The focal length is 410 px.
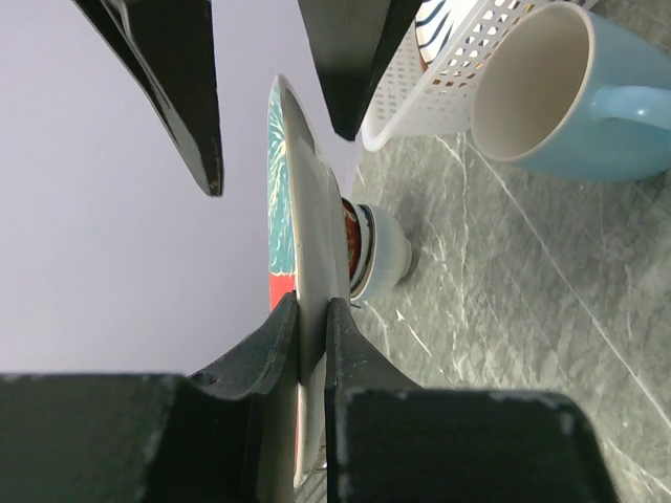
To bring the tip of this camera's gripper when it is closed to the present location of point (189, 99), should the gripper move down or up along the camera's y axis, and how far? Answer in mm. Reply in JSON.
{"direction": "up", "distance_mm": 64}

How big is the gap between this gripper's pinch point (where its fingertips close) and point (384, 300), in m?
0.414

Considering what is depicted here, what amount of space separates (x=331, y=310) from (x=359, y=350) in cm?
3.2

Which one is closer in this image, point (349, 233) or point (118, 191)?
point (349, 233)

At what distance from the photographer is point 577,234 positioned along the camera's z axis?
29.1cm

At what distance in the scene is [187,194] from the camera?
663 millimetres

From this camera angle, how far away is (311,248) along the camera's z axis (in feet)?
0.445

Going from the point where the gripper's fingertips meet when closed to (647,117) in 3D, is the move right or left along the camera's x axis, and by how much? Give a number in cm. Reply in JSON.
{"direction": "right", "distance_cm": 13.4}

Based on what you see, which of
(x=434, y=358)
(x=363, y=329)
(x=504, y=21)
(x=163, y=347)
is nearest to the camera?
(x=504, y=21)

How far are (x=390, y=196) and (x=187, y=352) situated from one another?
49.9 centimetres

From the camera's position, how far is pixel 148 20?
100 millimetres

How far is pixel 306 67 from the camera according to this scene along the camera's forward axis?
63.5cm

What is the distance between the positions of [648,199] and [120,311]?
2.450 ft

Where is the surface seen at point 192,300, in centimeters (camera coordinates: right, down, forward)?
(-25.7, 8.4, 74.4)

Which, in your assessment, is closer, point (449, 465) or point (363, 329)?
point (449, 465)

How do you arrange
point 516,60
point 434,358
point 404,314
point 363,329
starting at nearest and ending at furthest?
point 516,60 → point 434,358 → point 404,314 → point 363,329

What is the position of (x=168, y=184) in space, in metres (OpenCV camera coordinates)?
(-0.263, -0.110, 0.649)

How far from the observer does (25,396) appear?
0.033m

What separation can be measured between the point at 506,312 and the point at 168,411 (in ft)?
1.155

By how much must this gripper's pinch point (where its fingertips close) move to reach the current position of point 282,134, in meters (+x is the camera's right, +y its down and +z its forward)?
(-0.013, -0.061, -0.001)

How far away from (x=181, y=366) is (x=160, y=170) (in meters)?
0.386

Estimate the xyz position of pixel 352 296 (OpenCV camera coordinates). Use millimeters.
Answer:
(22, 49, 478)

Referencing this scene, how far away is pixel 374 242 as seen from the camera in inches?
17.79

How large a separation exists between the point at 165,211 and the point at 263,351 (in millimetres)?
637

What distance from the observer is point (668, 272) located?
0.232 meters

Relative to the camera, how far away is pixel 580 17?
0.627 ft

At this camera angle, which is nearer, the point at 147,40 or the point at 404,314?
the point at 147,40
